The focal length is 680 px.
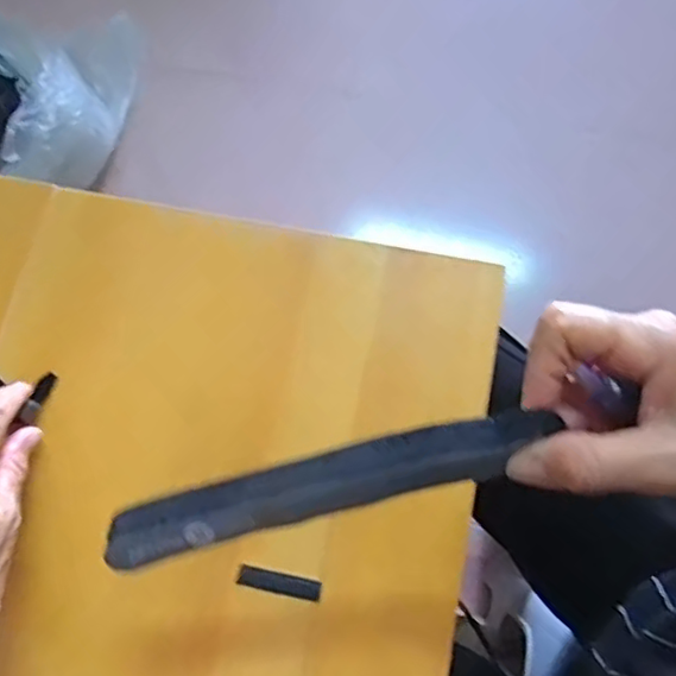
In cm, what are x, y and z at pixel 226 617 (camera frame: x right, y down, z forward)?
(-6.0, 15.1, 37.5)

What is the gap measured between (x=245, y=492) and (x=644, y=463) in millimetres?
160

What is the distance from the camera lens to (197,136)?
1.174 m

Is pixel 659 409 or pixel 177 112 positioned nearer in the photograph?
pixel 659 409

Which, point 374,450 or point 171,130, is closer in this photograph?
point 374,450

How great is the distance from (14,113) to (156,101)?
30.1 centimetres

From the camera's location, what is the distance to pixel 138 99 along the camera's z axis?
106.4 centimetres

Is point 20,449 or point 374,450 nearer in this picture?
point 374,450

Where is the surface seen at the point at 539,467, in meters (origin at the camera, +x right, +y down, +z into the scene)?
(0.078, 0.050, 0.263)

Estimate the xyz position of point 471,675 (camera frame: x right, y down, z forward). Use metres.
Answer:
(0.092, 0.233, 0.475)

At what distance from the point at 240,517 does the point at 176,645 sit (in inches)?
5.02

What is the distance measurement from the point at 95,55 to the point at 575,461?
3.545 ft

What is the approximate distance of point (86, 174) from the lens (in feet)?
3.276

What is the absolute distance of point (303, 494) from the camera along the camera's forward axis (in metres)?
0.290

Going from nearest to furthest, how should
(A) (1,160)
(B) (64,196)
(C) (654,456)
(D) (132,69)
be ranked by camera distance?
(C) (654,456) < (B) (64,196) < (A) (1,160) < (D) (132,69)

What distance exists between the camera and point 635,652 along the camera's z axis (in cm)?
37.4

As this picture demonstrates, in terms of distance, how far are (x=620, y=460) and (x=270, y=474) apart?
142 mm

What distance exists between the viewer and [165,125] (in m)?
1.120

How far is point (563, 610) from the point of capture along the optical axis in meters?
0.501

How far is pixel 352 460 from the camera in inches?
11.37

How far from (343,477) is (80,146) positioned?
0.826 metres

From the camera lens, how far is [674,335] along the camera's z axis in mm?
252

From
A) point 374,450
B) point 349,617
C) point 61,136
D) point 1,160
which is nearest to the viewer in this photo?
point 374,450
